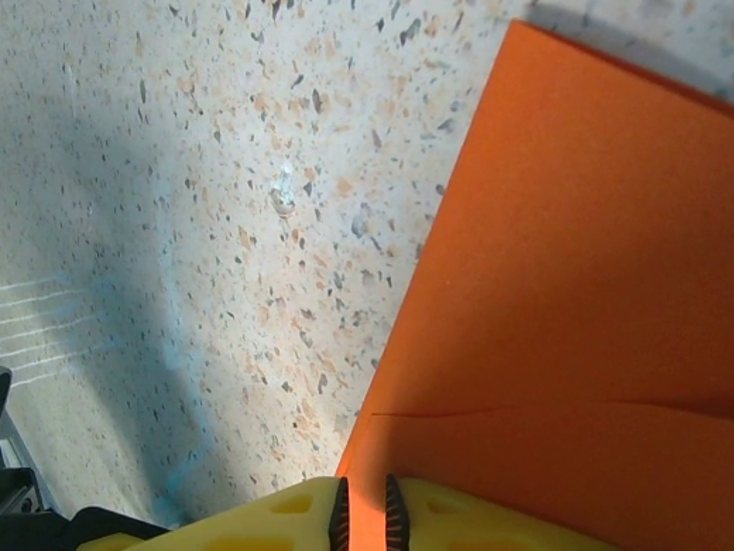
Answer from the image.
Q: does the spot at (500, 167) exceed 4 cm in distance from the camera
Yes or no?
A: Yes
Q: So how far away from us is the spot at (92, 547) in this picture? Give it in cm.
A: 15.4 cm
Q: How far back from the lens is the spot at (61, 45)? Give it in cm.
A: 18.2 cm
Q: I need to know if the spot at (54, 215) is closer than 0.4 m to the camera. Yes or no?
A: Yes
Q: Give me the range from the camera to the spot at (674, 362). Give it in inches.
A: 2.2 in
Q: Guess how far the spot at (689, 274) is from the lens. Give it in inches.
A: 2.1 in
